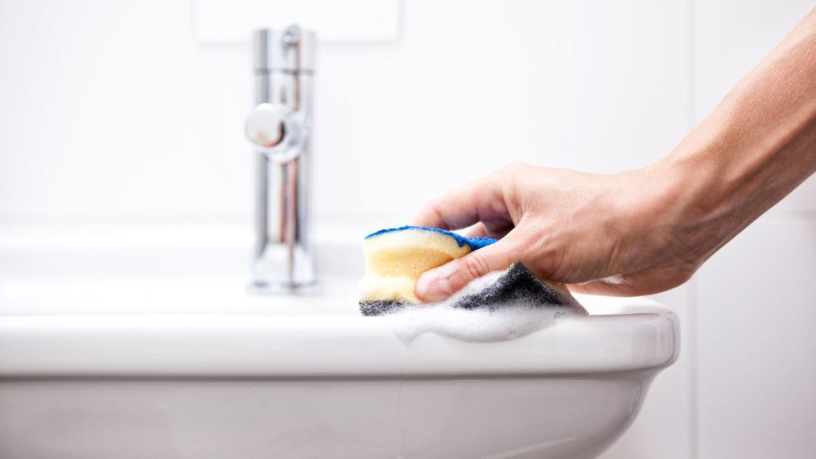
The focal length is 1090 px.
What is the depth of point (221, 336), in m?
0.475
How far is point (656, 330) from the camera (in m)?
0.495
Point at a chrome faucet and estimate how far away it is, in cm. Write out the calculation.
Pixel: (282, 159)
Edges: (282, 32), (282, 291)
Size in pixels = 291 − 32 = 259 px
Physical size ≈ 18.1 cm
Distance from the camera = focal length × physical size / size in pixels = 1090 × 18.1 / 259 = 76.2 cm
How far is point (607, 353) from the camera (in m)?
0.484
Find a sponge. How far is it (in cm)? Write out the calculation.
Pixel: (435, 252)
Edges: (366, 262), (585, 310)
Size in pixels = √((585 − 366)² + (310 − 262)²) = 224 px
Physical size ≈ 10.9 cm
Distance from the camera = focal length × physical size / size in pixels = 1090 × 10.9 / 224 = 53.0 cm
